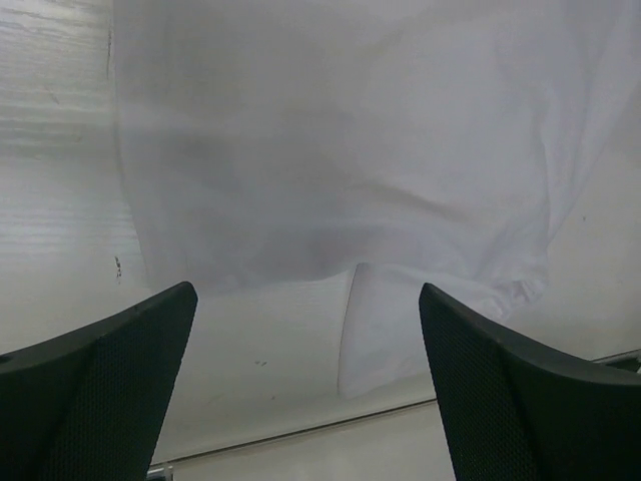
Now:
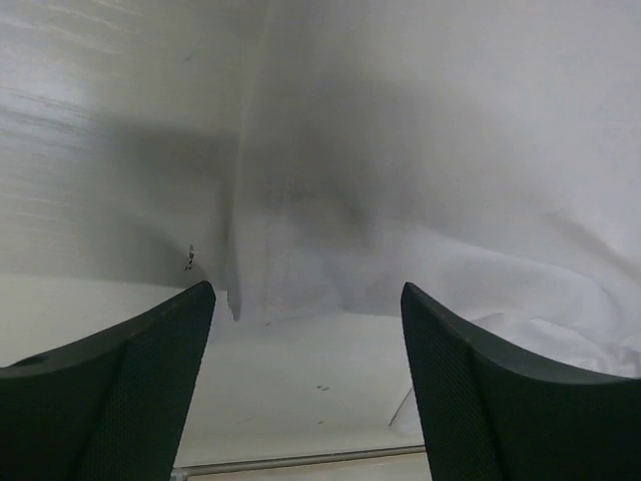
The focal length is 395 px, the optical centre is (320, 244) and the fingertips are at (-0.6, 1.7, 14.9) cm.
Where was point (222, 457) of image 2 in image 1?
[201, 445]
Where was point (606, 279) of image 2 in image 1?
[434, 224]
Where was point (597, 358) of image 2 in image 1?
[491, 296]
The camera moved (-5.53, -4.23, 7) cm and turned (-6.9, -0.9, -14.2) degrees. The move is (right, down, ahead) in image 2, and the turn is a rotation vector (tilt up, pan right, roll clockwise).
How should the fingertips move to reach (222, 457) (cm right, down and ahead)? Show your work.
Same point in image 1: (201, 445)
Lens distortion: small
Without the rotation = (201, 445) rotated by (6.9, 0.9, 14.2) degrees = (175, 356)
Parallax in y = 356 - 457 = -101 px
Pixels from centre = 356 - 244 = 112 px
Depth = (focal length * move down - pixels from centre * move ahead) / parallax = (395 * (-4.23) - 112 * 7) / (-101) = (-1670.85 - 784) / (-101) = -2454.85 / (-101) = 24.3 cm
Right of the camera ≈ -6.1 cm
Down from the camera ≈ 13.3 cm
From the fingertips = (right, down, depth) - fingertips = (-6.1, 13.3, 24.3) - (-0.6, 1.7, 14.9) = (-5.5, 11.6, 9.4) cm
Between the fingers? no
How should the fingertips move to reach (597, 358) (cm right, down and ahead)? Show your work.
Same point in image 1: (491, 296)
Lens distortion: small
Without the rotation = (491, 296) rotated by (6.9, 0.9, 14.2) degrees = (484, 289)
Parallax in x = 484 - 597 = -113 px
Pixels from centre = 484 - 320 = 164 px
Depth = (focal length * move right - pixels from centre * move ahead) / parallax = (395 * (-5.53) - 164 * 7) / (-113) = (-2184.35 - 1148) / (-113) = -3332.35 / (-113) = 29.5 cm
Right of the camera ≈ 21.0 cm
Down from the camera ≈ 8.6 cm
From the fingertips = (right, down, depth) - fingertips = (21.0, 8.6, 29.5) - (-0.6, 1.7, 14.9) = (21.6, 6.9, 14.6) cm
Between the fingers? no
